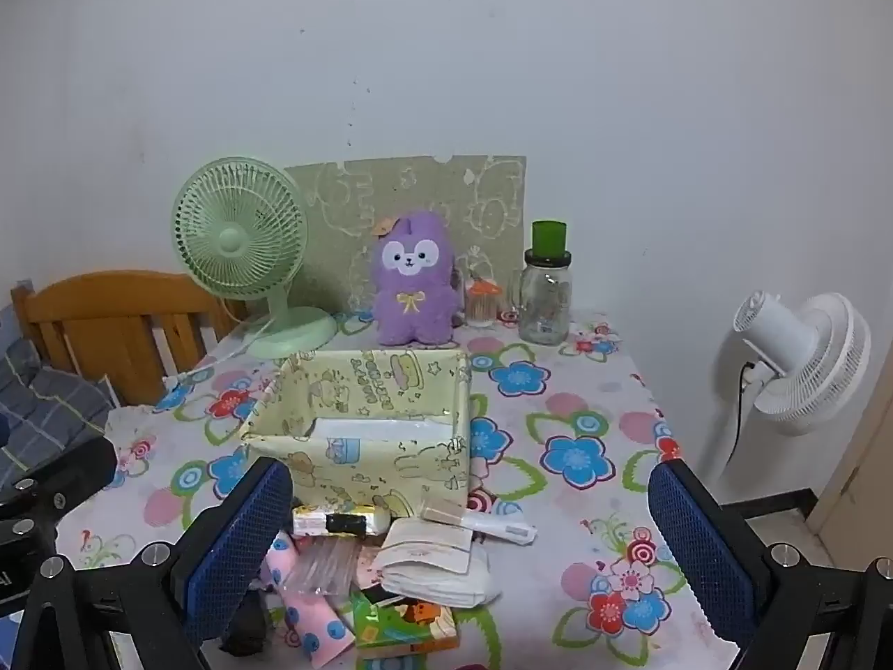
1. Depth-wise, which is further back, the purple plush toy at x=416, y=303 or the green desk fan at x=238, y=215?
purple plush toy
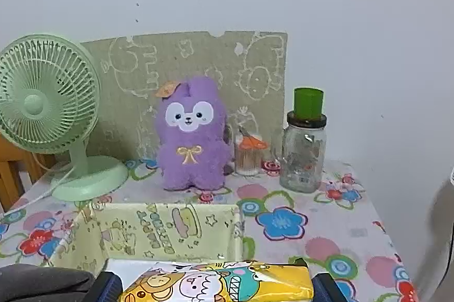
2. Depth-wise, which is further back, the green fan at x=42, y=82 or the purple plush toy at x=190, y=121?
purple plush toy
